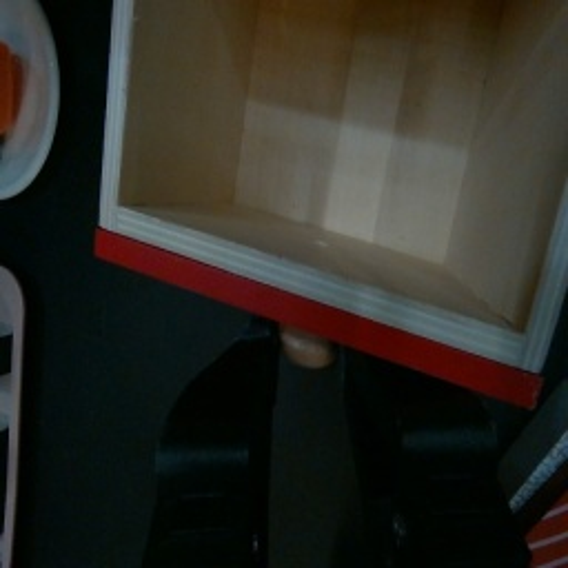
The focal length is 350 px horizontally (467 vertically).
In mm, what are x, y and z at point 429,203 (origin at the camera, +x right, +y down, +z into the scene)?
(64, -26, 155)

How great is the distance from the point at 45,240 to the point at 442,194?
225 mm

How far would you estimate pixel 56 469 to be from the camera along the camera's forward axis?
0.227m

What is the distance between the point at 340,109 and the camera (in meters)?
0.161

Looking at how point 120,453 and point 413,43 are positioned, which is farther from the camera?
point 120,453

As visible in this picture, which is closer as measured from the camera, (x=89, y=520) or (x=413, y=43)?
(x=413, y=43)

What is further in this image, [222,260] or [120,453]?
[120,453]

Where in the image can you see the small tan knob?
(309, 349)

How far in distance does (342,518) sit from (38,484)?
0.203 meters

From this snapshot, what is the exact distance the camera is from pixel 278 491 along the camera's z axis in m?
0.188

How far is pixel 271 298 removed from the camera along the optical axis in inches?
3.50

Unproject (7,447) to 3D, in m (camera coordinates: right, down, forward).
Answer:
(-0.182, 0.081, 0.226)

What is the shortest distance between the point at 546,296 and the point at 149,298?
0.182m

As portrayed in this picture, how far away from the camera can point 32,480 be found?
0.233m

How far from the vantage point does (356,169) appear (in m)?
0.161

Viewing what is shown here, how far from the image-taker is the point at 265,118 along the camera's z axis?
6.68 inches

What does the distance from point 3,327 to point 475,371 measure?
0.260 m

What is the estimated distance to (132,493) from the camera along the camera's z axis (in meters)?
0.212
